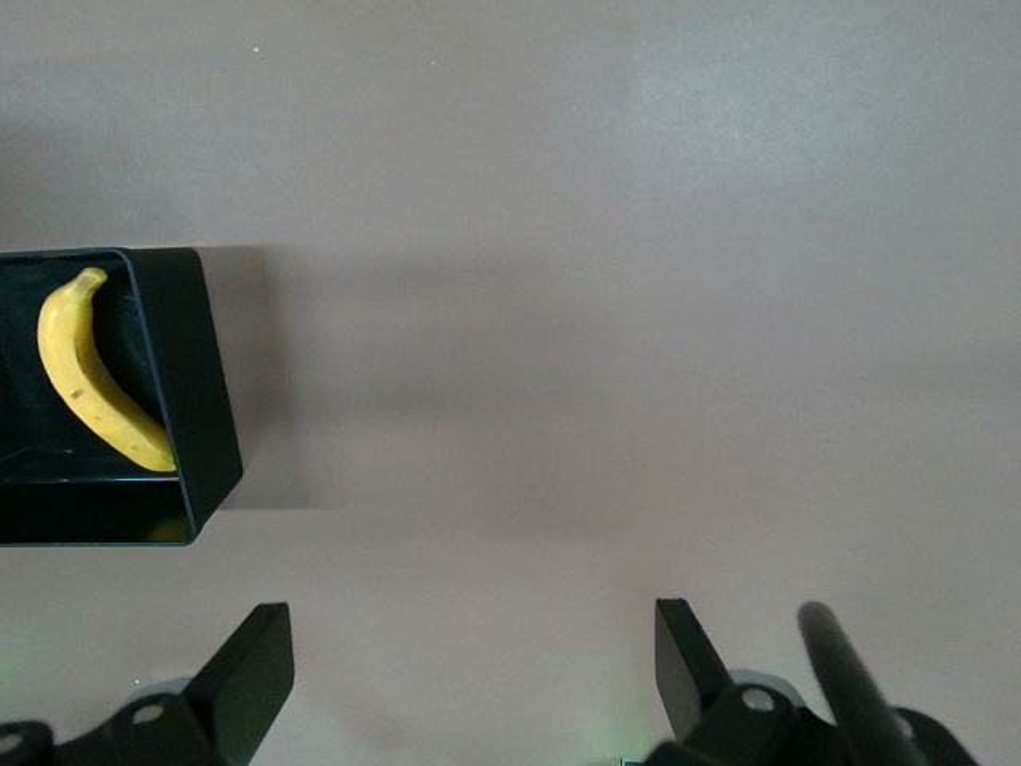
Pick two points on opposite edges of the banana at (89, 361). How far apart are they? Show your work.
True span ≈ 15.3 cm
Edge pixels: (62, 287), (125, 456)
Apparent span = √((125 − 62)² + (456 − 287)²) = 180 px
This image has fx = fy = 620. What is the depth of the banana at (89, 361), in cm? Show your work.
Distance from the camera = focal length × true span / apparent span = 620 × 15.3 / 180 = 52.7 cm
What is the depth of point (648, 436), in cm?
55.0
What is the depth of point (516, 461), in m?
0.569
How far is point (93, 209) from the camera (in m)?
0.527
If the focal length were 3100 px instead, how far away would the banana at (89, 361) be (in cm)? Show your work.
Distance from the camera = focal length × true span / apparent span = 3100 × 15.3 / 180 = 263.5 cm
